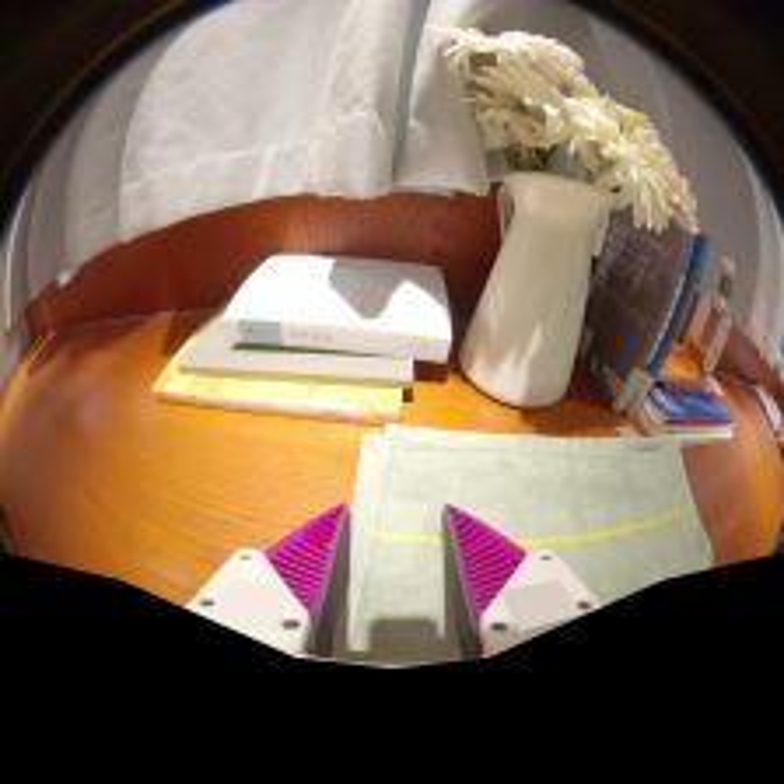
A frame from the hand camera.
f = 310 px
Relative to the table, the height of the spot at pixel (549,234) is 16.5cm.
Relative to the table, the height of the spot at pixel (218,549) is 0.0cm.
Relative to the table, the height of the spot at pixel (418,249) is 9.3cm.
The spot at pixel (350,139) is 22.4cm above the table.
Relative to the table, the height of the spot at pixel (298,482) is 0.0cm.
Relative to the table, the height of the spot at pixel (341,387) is 1.9cm.
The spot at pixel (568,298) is 11.5cm above the table.
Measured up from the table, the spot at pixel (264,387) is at 1.6cm.
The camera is 20.1cm above the table.
